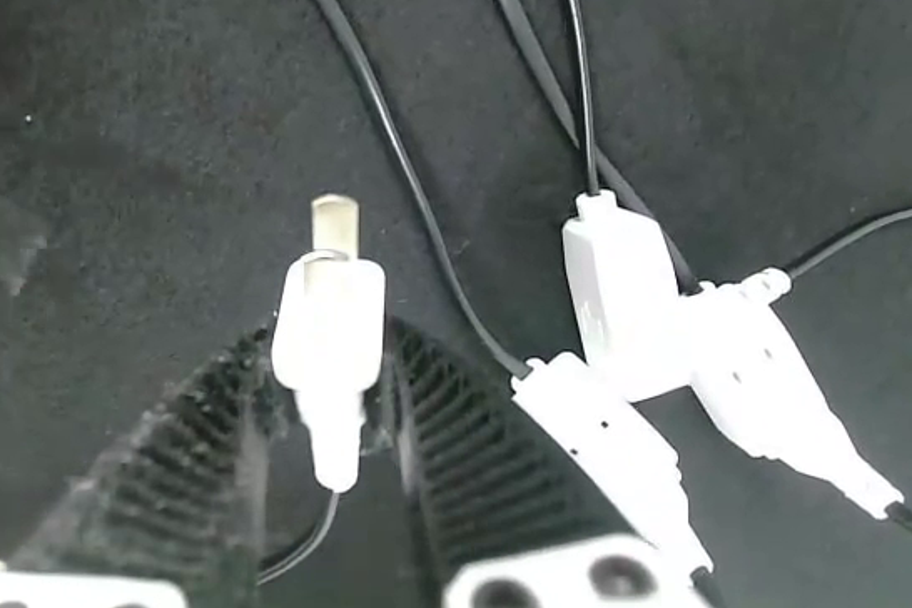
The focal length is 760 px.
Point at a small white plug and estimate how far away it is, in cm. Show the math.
Pixel: (329, 328)
Opposite edges: (276, 331), (381, 353)
Apparent size = √((381 - 276)² + (353 - 331)²) = 107 px
Physical size ≈ 1.7 cm
Depth = focal length · physical size / apparent size = 760 · 1.7 / 107 = 12.1 cm
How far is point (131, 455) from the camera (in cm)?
9.7
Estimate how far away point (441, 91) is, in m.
0.20
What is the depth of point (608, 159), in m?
0.21
